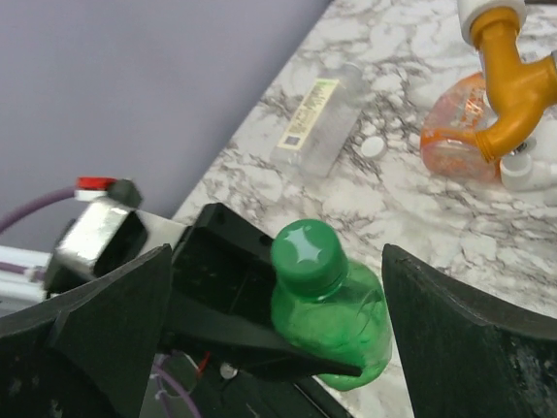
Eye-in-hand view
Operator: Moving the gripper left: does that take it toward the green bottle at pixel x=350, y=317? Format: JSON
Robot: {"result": false}
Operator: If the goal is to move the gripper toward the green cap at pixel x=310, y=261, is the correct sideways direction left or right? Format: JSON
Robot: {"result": "right"}
